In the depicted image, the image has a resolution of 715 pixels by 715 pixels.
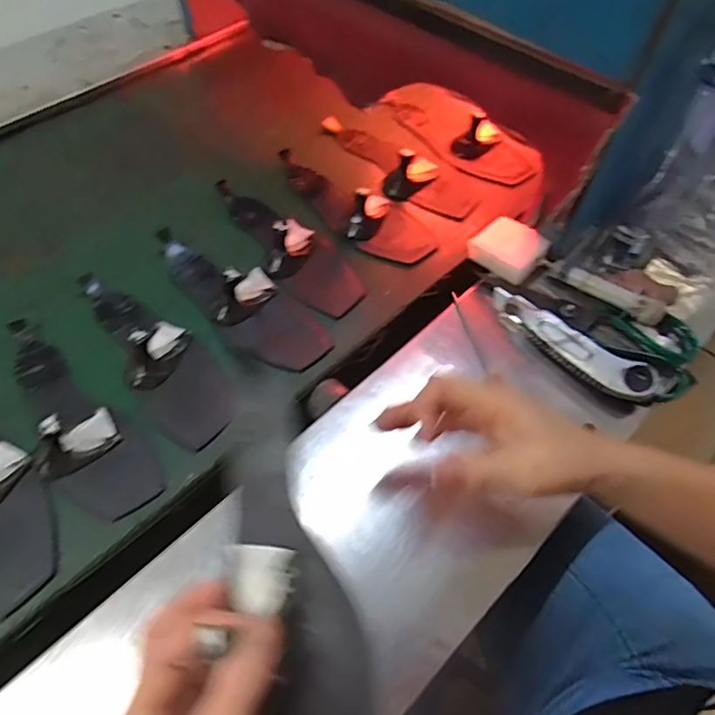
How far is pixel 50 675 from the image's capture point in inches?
13.97

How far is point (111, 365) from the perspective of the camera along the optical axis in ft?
1.621

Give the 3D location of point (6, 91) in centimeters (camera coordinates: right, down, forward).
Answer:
(-49.8, -37.8, 73.4)

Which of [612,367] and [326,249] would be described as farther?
[326,249]

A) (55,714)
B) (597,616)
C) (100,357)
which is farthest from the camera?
(100,357)

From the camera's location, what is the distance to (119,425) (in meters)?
0.460

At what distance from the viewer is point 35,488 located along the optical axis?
1.411 ft

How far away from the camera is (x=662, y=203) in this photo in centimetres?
53.7

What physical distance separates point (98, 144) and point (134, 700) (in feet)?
2.070

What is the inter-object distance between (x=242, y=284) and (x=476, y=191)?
30.5cm

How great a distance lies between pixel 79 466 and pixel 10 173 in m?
0.403

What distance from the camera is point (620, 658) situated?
41.4 centimetres

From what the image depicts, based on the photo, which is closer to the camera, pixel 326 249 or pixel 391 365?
pixel 391 365

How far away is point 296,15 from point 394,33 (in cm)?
15.7

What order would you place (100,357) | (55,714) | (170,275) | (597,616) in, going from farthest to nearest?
(170,275) → (100,357) → (597,616) → (55,714)

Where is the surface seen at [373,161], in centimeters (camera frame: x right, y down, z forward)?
(2.0, -24.8, 65.7)

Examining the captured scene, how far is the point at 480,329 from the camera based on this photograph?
1.681 ft

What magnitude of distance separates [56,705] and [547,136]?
22.66 inches

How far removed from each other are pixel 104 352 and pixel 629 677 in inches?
20.98

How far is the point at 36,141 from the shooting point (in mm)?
651

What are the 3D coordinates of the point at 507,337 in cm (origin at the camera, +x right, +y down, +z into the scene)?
(14.9, -1.9, 51.1)

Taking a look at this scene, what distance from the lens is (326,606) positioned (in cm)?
26.7

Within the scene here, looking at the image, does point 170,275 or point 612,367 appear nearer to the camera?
point 612,367
